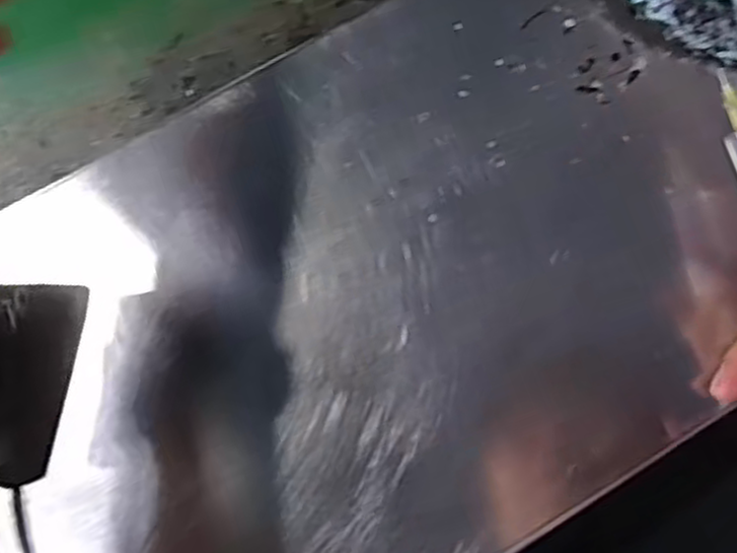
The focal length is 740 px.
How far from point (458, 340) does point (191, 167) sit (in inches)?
5.72

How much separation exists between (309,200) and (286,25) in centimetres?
10.4

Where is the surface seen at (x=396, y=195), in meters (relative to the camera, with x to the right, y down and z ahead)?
(0.013, -0.037, 0.334)

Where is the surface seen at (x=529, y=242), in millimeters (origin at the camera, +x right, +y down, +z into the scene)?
(73, -16, 330)

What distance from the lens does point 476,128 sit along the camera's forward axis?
0.330 m

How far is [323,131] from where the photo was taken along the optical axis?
341 millimetres

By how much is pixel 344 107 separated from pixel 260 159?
0.045m

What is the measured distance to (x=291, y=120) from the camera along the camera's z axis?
1.125 feet

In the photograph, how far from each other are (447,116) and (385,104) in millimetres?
29

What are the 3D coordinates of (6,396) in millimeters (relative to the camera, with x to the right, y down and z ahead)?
(-122, 38, 284)

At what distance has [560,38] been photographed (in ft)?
1.084

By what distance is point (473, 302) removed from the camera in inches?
12.91

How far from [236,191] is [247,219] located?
0.047 feet

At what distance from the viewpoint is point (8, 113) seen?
392 mm

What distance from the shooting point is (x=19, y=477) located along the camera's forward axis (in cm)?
29.5

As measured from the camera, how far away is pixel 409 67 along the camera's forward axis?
0.336m

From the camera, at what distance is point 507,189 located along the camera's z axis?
0.328 m

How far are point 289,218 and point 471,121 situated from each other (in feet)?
0.307
